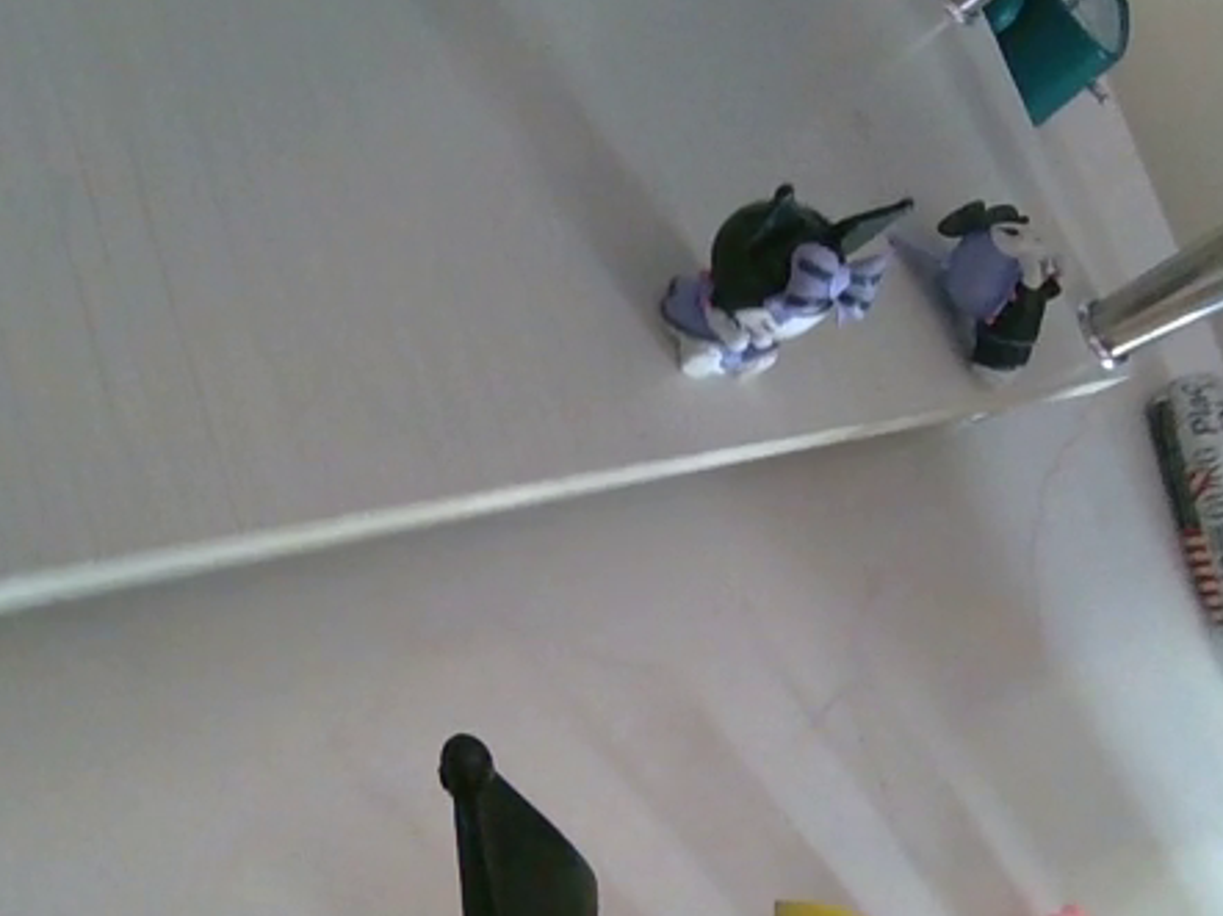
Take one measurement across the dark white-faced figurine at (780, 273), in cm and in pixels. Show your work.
Actual span ≈ 6.7 cm
Opposite edges: (674, 331), (912, 202)
Span in pixels = √((912 − 674)² + (331 − 202)²) = 271 px
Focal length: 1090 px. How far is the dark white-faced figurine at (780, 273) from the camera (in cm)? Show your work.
Distance from the camera = focal length × actual span / span in pixels = 1090 × 6.7 / 271 = 26.9 cm
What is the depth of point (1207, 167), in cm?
73.6
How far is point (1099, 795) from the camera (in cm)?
45.8
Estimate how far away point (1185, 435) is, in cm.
57.1
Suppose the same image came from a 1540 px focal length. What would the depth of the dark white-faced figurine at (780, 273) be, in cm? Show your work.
Distance from the camera = focal length × actual span / span in pixels = 1540 × 6.7 / 271 = 38.1 cm
